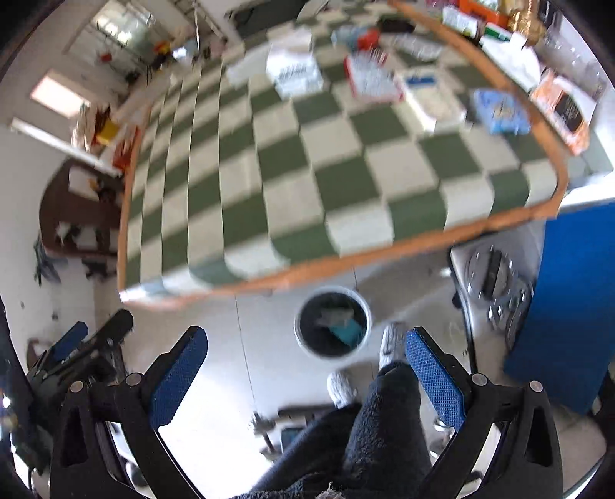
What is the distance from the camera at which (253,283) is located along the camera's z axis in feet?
1.313

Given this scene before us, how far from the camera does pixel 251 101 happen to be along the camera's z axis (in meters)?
0.394

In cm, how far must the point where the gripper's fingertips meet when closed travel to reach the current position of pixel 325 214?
19.8

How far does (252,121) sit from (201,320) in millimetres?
1146

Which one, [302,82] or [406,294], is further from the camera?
[406,294]

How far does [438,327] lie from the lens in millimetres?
855

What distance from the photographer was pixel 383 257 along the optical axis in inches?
13.93

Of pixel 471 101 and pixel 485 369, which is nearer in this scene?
pixel 471 101

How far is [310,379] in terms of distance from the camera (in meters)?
0.984

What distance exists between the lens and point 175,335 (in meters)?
1.276

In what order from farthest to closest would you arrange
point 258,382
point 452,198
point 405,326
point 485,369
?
1. point 258,382
2. point 405,326
3. point 485,369
4. point 452,198

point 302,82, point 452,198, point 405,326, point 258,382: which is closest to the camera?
point 452,198

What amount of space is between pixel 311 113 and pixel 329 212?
0.191 meters

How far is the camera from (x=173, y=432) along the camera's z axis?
118.5 centimetres

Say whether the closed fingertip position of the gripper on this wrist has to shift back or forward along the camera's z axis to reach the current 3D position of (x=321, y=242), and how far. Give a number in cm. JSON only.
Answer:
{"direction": "forward", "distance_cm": 18.1}

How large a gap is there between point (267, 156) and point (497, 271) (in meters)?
0.580

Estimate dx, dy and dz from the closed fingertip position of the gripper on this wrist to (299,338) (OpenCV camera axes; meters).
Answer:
(-0.020, 0.218, 0.628)

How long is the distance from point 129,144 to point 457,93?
240.3 cm

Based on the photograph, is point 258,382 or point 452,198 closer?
point 452,198

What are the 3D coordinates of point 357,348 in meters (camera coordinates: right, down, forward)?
(0.165, 0.274, 0.703)

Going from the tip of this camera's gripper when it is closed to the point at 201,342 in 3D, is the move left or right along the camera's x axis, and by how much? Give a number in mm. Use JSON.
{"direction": "left", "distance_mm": 52}

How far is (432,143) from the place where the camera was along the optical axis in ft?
0.886

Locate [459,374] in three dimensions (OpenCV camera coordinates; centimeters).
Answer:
(6.1, 4.5, 7.1)

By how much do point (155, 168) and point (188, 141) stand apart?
112mm

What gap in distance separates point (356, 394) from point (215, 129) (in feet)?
3.276

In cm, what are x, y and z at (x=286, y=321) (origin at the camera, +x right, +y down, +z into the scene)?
(-8.8, 27.4, 106.8)

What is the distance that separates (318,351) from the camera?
75.2 cm
